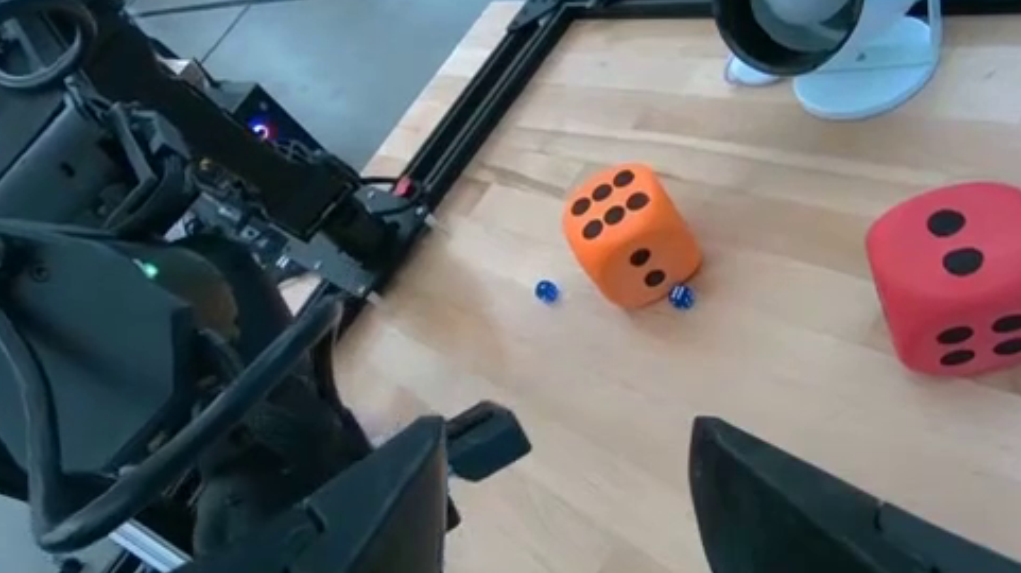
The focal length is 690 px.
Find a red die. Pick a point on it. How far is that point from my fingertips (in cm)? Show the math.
Where the fingertips would meet: at (580, 448), depth ~ 10.9 cm
Red die: at (966, 259), depth ~ 35.3 cm
Forward = object depth - fingertip depth = 35.3 - 10.9 = 24.4 cm
Right of the fingertips ~ 22.3 cm
Down from the fingertips ~ -5.5 cm
Distance = sqrt(forward**2 + right**2 + down**2) = sqrt(24.4**2 + 22.3**2 + (-5.5)**2) = 33.5 cm
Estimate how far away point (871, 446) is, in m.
0.408
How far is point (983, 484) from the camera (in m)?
0.367
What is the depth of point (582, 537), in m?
0.481
